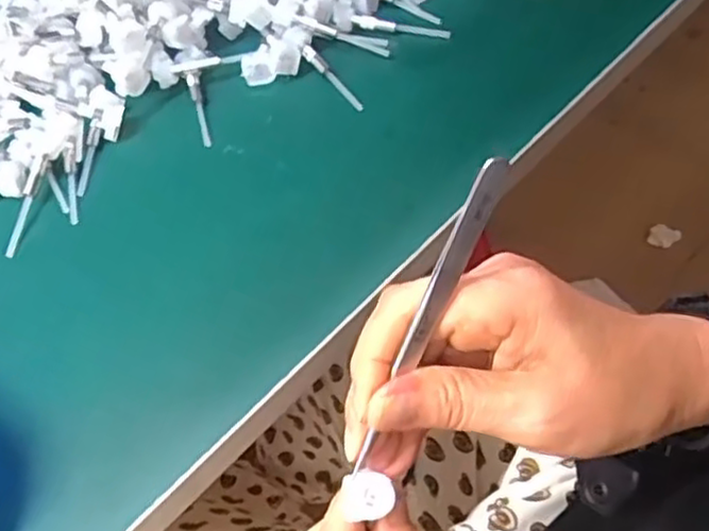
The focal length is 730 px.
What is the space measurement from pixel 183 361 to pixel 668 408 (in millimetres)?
198

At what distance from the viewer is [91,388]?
32.5 cm

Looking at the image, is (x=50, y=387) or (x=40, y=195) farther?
(x=40, y=195)

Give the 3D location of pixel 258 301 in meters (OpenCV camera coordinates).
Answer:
(-0.044, 0.016, 0.336)

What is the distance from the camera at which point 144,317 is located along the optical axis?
0.344 metres

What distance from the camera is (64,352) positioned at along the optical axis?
33.9 cm

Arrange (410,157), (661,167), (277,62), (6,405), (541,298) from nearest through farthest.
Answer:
(541,298) < (6,405) < (410,157) < (277,62) < (661,167)

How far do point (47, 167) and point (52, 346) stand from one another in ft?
0.341

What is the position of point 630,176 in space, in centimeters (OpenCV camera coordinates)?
(46.1, -14.8, 121.9)

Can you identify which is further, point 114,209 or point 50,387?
point 114,209

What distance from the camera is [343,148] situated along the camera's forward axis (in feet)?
1.235

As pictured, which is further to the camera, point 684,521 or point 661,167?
point 661,167

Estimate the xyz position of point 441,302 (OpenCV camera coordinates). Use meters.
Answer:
(0.029, 0.012, 0.243)

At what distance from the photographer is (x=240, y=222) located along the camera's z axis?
36.4 cm

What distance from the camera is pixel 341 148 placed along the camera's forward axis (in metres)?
0.377

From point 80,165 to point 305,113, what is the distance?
123 millimetres

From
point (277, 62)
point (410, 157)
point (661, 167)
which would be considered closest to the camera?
point (410, 157)

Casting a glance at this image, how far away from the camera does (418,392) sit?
24.8cm

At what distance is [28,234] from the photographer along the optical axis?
0.378 metres

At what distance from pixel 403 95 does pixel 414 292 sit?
0.175m

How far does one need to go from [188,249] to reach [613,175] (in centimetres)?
100.7

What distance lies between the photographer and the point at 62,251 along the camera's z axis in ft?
1.214

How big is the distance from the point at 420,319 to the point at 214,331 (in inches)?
4.84
